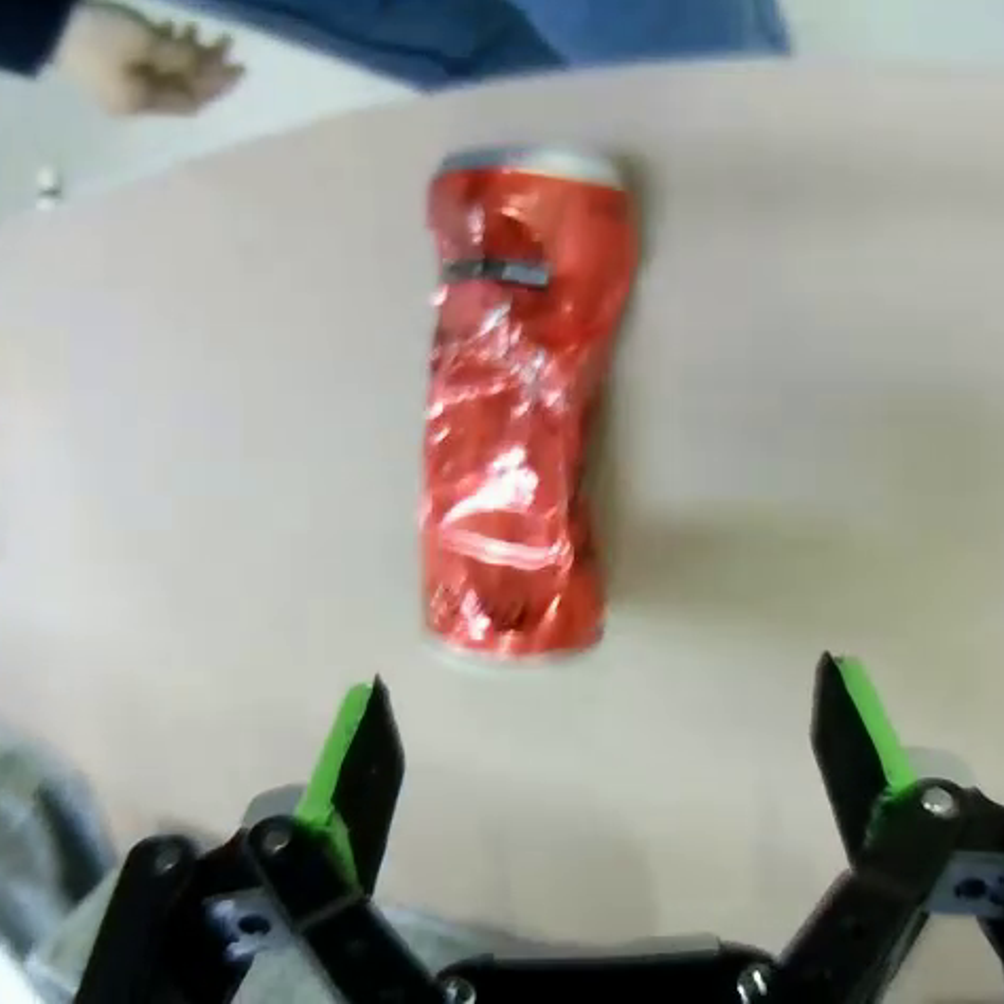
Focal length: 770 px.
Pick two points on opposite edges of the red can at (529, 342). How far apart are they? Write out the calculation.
True size ≈ 12.5 cm
Opposite edges: (521, 655), (534, 149)
Apparent size = √((534 − 521)² + (655 − 149)²) = 506 px
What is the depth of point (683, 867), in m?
0.247
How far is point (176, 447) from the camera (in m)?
0.282
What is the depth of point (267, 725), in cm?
29.9
